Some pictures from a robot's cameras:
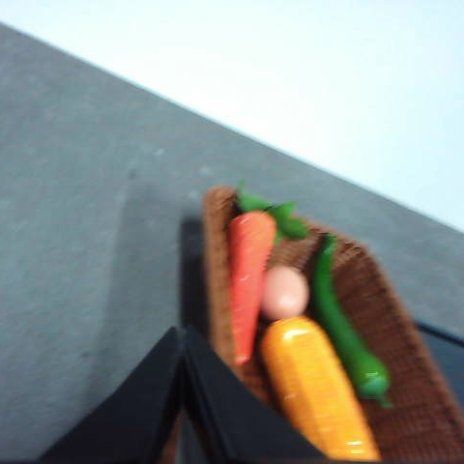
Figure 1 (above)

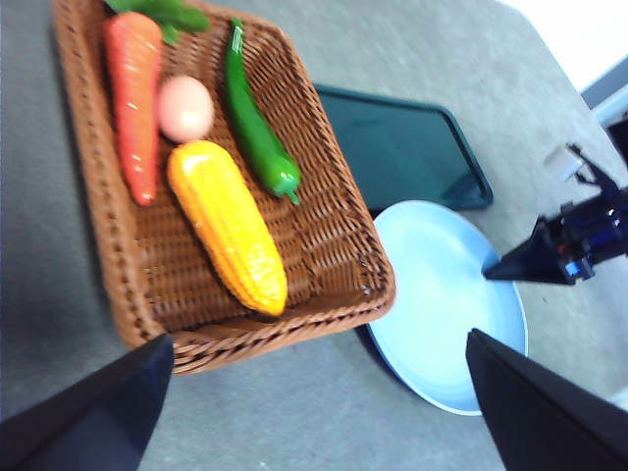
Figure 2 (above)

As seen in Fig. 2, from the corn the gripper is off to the right.
